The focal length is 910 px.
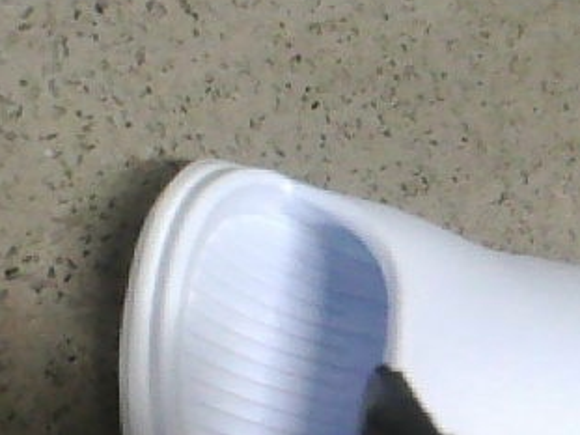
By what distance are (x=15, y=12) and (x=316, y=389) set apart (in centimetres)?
10.2

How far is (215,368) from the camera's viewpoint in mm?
177

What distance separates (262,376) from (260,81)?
8.0 cm

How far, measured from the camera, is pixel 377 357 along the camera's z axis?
0.611ft

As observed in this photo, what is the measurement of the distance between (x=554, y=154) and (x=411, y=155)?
0.068 metres

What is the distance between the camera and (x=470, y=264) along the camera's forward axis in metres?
0.199

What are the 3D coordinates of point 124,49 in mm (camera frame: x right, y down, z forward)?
(-38, -38, 207)

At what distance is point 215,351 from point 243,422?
16 mm

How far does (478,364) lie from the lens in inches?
7.51

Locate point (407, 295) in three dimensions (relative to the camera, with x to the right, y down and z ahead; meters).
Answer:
(0.023, 0.016, 0.188)

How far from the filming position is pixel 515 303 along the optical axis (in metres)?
0.198

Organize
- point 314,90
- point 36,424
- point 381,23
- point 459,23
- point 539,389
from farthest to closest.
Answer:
point 459,23 → point 381,23 → point 314,90 → point 539,389 → point 36,424

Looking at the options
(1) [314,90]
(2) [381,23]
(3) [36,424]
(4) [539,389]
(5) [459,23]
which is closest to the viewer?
(3) [36,424]

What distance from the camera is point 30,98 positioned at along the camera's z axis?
18.8cm

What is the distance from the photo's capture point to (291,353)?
19.2 cm

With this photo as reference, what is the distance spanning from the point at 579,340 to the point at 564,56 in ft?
0.486

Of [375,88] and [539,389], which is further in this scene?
[375,88]

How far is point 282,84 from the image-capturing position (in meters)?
0.236

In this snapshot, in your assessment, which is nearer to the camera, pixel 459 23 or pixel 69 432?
pixel 69 432

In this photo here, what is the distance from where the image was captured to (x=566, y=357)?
0.198 meters

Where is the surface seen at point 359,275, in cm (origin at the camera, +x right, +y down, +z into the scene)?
(1.4, 1.2, 19.4)

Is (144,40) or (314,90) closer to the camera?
(144,40)

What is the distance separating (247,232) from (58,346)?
45 mm
